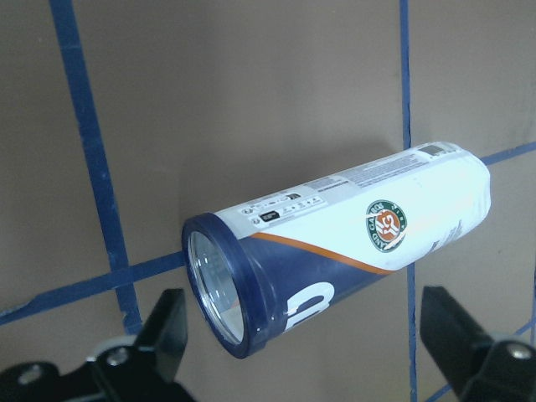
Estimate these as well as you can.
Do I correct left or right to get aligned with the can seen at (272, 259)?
left
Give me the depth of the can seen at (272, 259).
7.2 in
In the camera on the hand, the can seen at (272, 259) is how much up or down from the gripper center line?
up: 0.2 in
